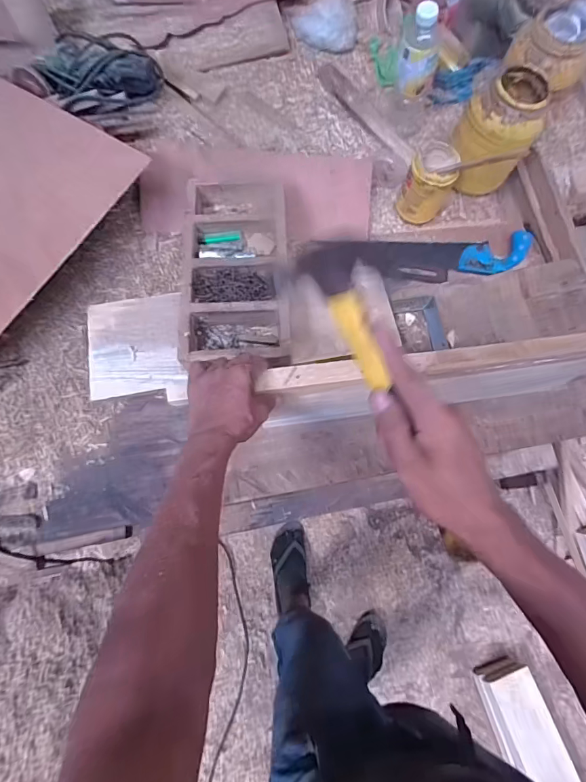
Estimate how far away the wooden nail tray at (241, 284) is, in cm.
73.8
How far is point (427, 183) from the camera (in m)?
0.805
